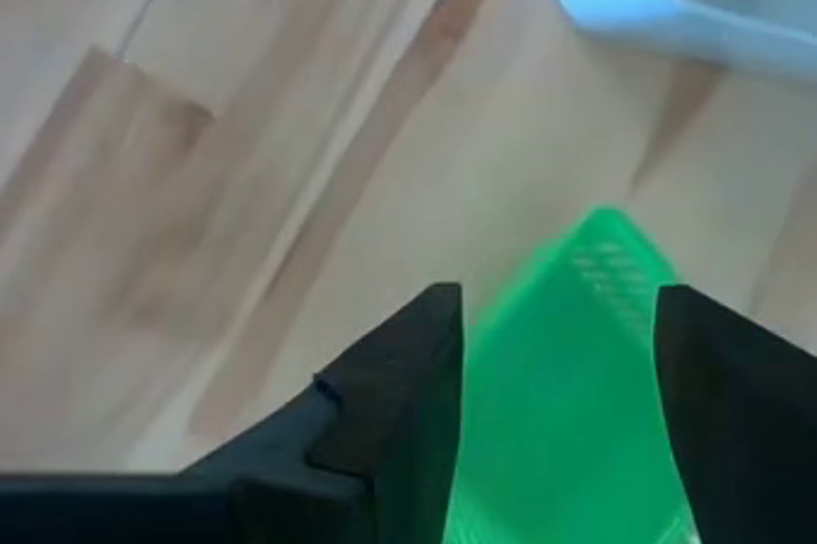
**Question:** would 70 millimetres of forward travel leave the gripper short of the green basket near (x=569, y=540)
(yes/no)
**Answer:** Yes

